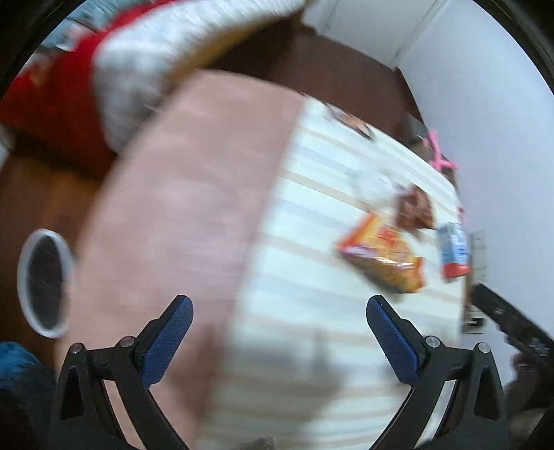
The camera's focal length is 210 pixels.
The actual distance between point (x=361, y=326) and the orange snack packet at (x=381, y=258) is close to 8.0 cm.
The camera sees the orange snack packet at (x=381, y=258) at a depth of 21.4 cm.
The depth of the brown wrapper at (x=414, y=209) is 25.4 cm.
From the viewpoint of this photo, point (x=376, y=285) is 23.3 cm away.
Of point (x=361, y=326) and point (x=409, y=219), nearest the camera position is point (x=361, y=326).
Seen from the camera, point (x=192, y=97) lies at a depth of 24.7 cm.
